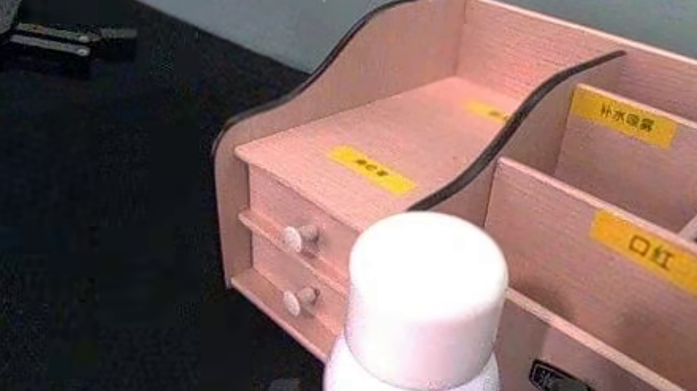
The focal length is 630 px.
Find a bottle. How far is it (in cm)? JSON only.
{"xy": [411, 371], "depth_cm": 13.2}
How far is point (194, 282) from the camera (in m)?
0.339
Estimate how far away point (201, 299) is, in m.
0.328
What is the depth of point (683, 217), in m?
0.281
